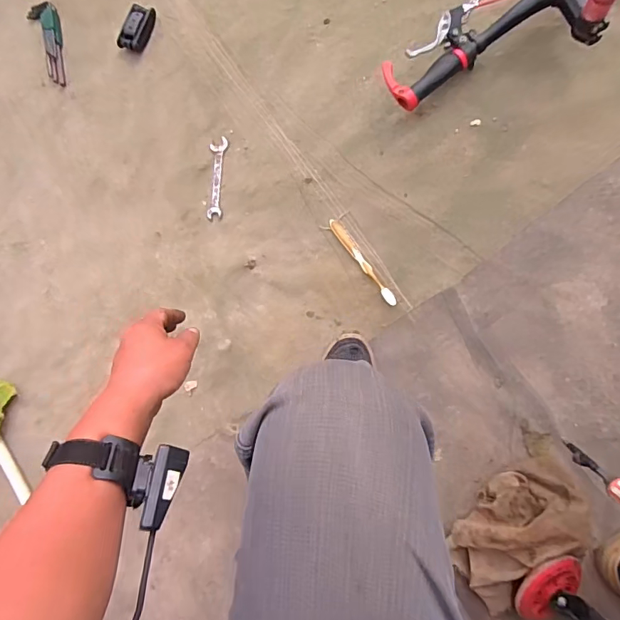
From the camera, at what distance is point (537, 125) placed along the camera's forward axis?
719mm

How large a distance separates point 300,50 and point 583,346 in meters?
0.680

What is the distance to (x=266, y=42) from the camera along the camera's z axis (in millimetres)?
798

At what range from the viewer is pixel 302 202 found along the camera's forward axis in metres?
0.772

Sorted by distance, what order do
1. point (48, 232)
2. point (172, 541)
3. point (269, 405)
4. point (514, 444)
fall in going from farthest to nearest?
1. point (48, 232)
2. point (172, 541)
3. point (514, 444)
4. point (269, 405)

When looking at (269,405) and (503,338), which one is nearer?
(269,405)

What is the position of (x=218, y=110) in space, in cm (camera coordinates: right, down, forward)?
(-16.6, -36.1, 80.8)

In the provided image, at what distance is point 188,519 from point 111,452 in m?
0.475

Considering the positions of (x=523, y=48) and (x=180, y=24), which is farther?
(x=180, y=24)

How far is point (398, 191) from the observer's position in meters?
0.753

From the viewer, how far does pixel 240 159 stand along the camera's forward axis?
2.607 ft

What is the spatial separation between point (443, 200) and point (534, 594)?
1.936 feet

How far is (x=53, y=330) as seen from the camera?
83.1cm

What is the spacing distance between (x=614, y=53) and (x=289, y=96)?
1.734 ft

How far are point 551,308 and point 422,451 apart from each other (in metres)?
0.509

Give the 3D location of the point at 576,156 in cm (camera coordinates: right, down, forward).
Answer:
(42.7, -24.5, 71.2)

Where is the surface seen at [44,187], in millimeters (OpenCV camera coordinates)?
(-507, -234, 851)

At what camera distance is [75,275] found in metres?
0.830

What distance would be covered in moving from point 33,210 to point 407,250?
0.709 m

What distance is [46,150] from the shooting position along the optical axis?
0.851 meters

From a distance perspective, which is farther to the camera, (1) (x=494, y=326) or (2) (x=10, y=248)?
(2) (x=10, y=248)

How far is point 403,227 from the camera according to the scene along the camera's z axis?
74.8 cm

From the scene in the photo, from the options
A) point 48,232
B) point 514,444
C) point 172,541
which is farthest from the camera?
point 48,232
